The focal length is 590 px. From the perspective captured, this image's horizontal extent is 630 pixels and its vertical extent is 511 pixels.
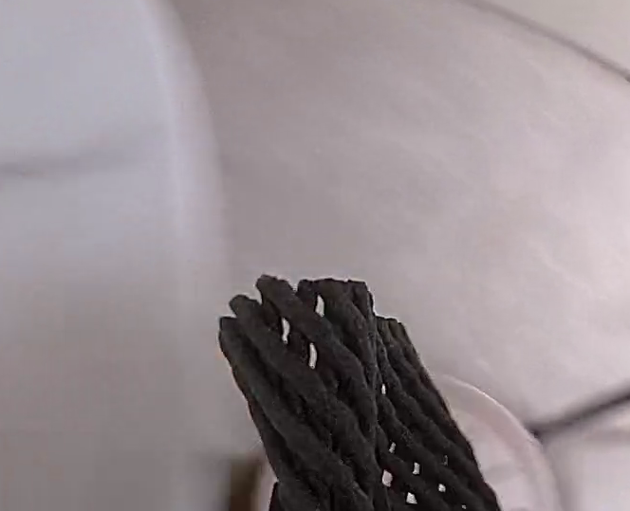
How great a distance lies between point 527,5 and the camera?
1725 mm

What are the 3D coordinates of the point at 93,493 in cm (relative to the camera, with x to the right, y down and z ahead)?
(-7.9, 8.1, 18.3)

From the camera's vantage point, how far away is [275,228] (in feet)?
3.80

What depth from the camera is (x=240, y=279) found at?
1.08 m

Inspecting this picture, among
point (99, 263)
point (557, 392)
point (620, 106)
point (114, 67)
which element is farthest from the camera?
point (620, 106)

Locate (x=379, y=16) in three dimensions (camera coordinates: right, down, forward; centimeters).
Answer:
(18.5, -71.9, 163.4)

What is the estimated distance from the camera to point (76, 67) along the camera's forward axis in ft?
0.94

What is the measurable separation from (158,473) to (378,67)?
144.5 centimetres

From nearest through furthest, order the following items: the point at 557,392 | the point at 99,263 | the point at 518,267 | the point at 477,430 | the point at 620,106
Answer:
the point at 99,263 < the point at 477,430 < the point at 557,392 < the point at 518,267 < the point at 620,106

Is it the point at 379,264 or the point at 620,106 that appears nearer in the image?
the point at 379,264

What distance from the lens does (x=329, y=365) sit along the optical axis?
0.374ft

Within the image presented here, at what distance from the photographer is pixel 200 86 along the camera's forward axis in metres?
1.33

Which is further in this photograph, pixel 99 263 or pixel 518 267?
pixel 518 267

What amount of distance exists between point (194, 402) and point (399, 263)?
99.4cm

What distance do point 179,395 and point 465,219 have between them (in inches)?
45.29

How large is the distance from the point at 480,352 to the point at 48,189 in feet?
3.29

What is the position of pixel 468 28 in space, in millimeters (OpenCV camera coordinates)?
(471, -735, 1718)

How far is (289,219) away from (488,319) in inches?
17.71

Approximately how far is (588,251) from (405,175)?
49.5cm

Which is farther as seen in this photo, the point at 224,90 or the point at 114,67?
the point at 224,90

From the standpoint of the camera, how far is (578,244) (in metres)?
1.34

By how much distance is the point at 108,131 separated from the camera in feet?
0.88

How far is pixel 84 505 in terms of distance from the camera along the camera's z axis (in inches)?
7.07
